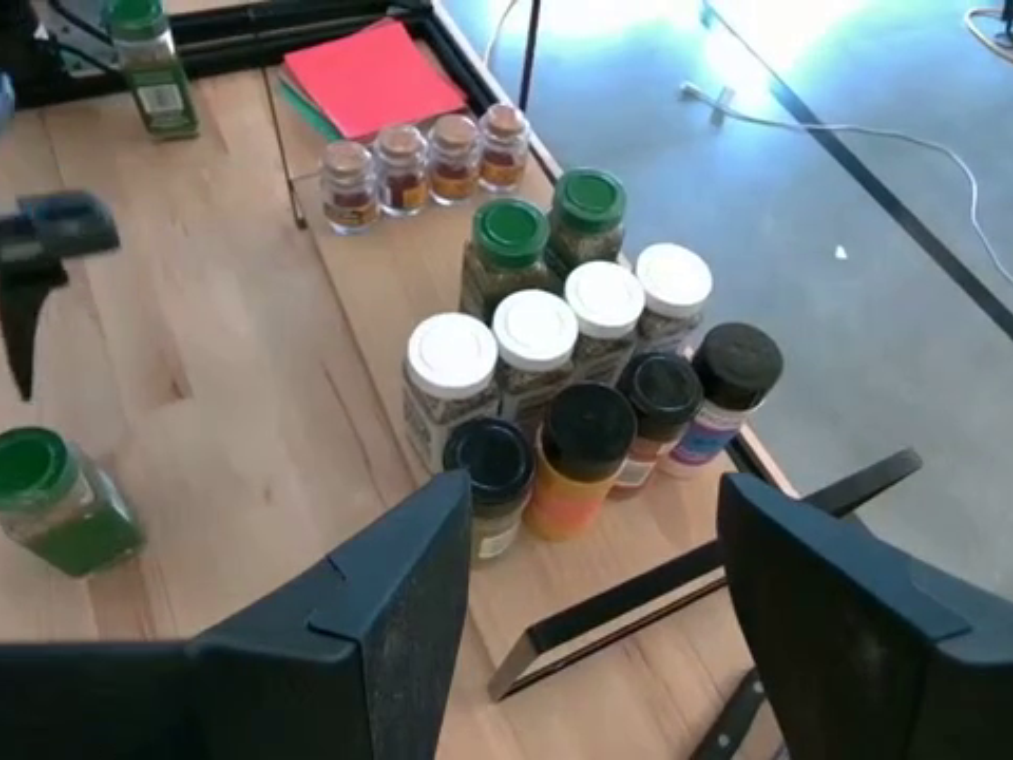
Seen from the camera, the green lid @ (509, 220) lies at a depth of 39.2 cm.
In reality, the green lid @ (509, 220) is 4.2 cm wide.
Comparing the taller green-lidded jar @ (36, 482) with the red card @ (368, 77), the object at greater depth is the red card.
